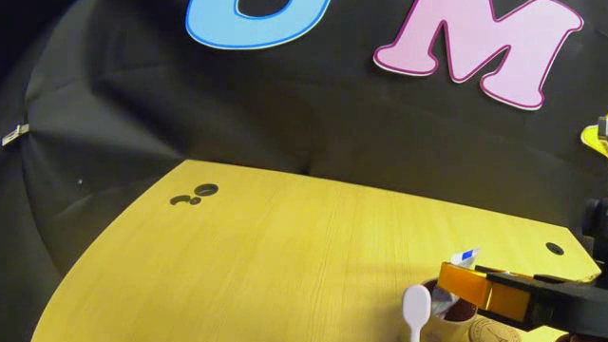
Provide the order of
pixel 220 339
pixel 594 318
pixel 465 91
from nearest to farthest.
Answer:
pixel 594 318 < pixel 220 339 < pixel 465 91

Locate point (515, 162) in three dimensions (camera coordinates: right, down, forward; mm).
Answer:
(461, -44, 565)

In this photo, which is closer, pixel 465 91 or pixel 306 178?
pixel 465 91

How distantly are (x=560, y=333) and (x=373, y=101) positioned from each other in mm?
598

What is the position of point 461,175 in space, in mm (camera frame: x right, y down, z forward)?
(348, 0, 619)

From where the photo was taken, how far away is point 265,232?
1.728 ft

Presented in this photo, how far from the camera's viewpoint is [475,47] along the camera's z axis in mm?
471

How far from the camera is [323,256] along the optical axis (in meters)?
0.475

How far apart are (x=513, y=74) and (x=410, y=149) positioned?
28.3cm

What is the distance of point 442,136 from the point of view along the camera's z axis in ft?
1.912

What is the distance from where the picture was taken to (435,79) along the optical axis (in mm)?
524

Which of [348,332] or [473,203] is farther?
[473,203]

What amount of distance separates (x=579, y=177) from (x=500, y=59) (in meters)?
0.405

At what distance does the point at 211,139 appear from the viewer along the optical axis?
26.89 inches

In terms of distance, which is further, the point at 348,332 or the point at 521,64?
the point at 521,64

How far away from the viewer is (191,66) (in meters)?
0.577

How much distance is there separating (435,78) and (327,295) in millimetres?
474

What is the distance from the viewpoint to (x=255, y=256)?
46.8cm

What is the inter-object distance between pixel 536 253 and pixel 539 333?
0.909 feet

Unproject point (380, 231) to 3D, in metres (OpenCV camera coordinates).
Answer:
(0.143, 0.129, 0.549)

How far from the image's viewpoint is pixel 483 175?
1.980 ft

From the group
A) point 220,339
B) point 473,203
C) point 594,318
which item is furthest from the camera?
point 473,203

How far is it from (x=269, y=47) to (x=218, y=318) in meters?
0.509
